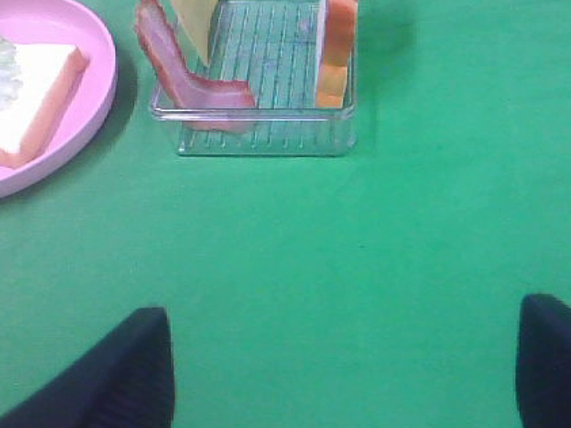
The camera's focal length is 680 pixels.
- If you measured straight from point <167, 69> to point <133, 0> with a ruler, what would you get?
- 15.6 cm.
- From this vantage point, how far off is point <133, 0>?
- 57.3 cm.
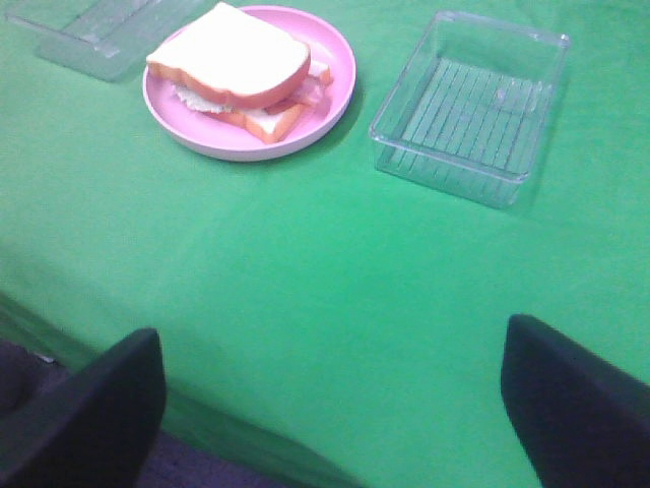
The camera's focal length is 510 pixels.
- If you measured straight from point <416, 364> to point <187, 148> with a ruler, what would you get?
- 28.4 cm.
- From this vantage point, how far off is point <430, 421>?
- 33.5 cm.
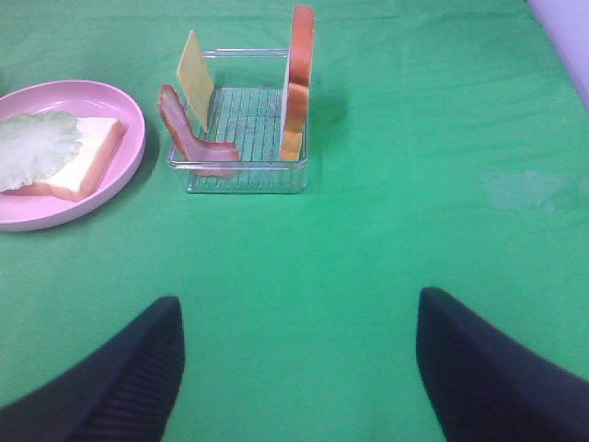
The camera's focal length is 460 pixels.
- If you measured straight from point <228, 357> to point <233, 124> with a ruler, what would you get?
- 27.1 cm.
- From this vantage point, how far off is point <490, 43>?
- 61.3 cm.
